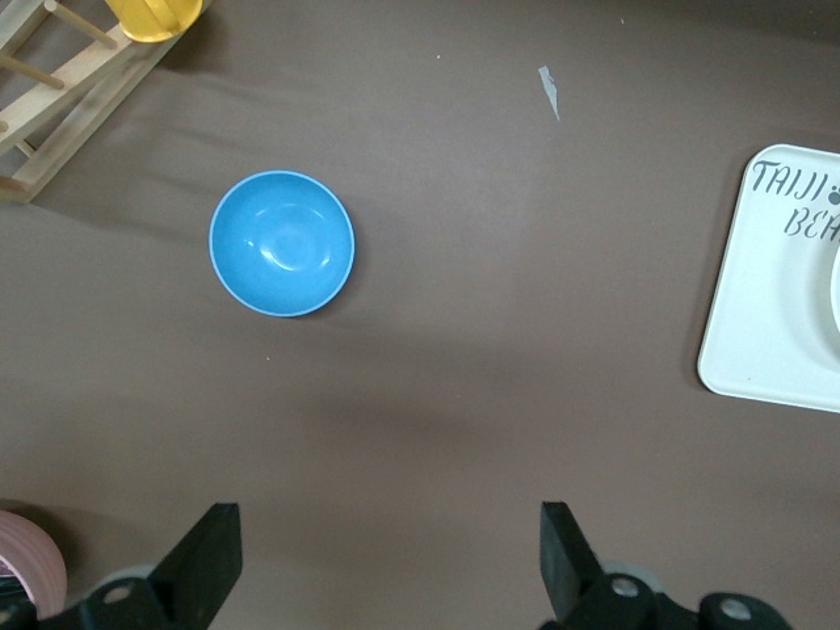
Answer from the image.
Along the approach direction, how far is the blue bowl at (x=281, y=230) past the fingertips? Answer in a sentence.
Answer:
In the gripper's forward direction, the gap from the tips to the blue bowl at (x=281, y=230) measures 35.7 centimetres.
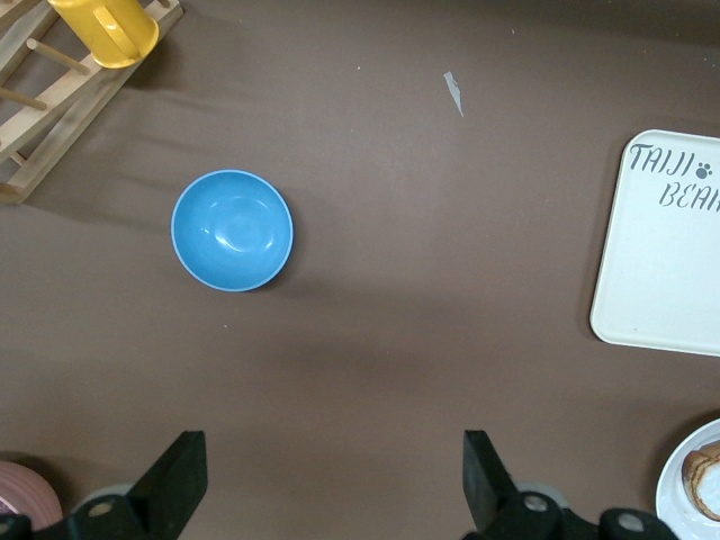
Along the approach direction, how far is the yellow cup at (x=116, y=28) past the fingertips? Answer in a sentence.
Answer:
In the gripper's forward direction, the gap from the tips to the yellow cup at (x=116, y=28) measures 26.8 centimetres.
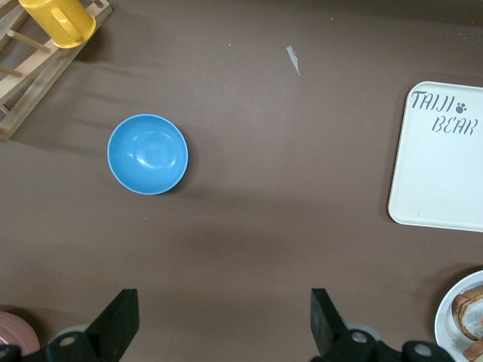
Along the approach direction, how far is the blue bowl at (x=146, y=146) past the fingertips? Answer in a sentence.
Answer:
In the gripper's forward direction, the gap from the tips to the blue bowl at (x=146, y=146) measures 37.0 centimetres.
